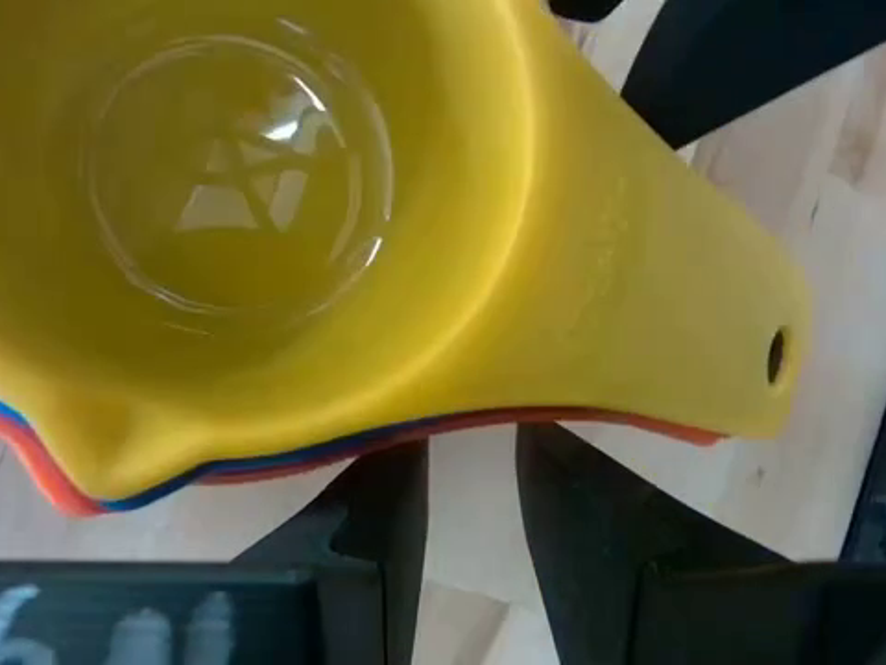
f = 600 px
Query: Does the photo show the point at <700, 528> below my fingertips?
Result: Yes.
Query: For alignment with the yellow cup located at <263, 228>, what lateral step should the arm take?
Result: For the yellow cup located at <263, 228>: 3.8cm left.
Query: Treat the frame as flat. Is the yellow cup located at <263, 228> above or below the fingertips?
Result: In the frame, the yellow cup located at <263, 228> is above the fingertips.
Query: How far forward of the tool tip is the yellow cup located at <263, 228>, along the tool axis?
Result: Estimated 0.8cm.
